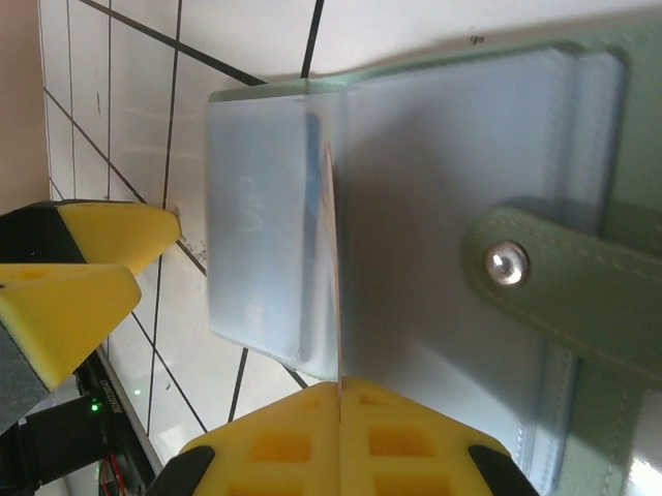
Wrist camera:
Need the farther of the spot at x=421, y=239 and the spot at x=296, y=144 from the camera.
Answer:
The spot at x=296, y=144.
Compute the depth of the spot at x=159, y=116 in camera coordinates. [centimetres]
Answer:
About 22.5 cm.
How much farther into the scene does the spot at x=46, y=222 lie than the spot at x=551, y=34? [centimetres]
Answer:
About 12.9 cm.
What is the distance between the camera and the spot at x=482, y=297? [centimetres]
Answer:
About 10.0 cm.
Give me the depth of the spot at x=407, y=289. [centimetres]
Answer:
About 11.7 cm.
